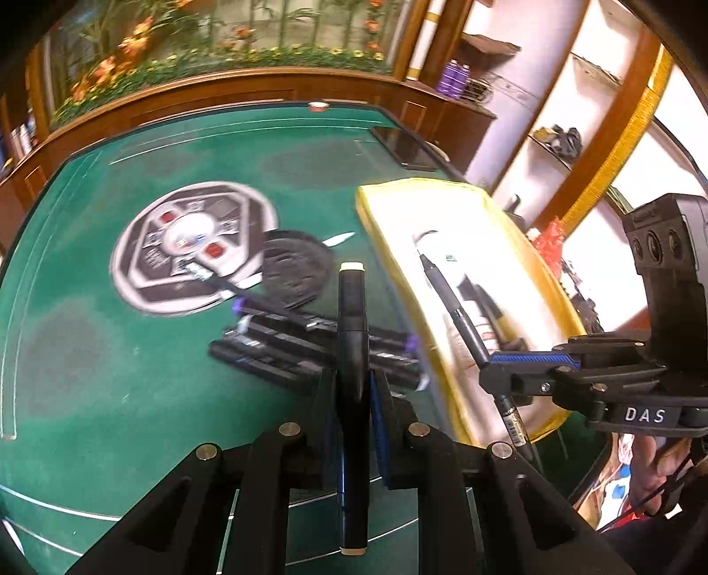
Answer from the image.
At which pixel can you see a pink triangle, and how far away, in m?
I don't see a pink triangle.

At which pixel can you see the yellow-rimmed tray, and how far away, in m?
x=447, y=195, 0.316 m

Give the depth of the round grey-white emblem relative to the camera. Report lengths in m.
0.238 m

